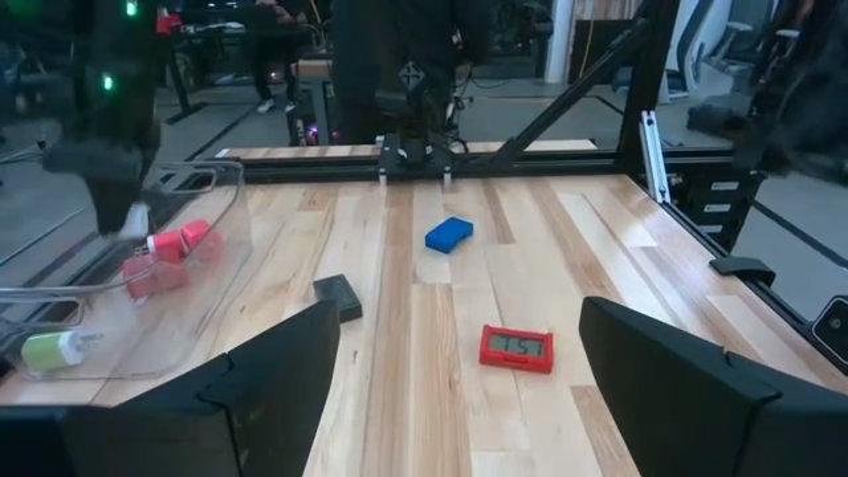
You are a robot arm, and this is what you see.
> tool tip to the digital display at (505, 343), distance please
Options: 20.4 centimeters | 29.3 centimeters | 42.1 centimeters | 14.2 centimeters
29.3 centimeters
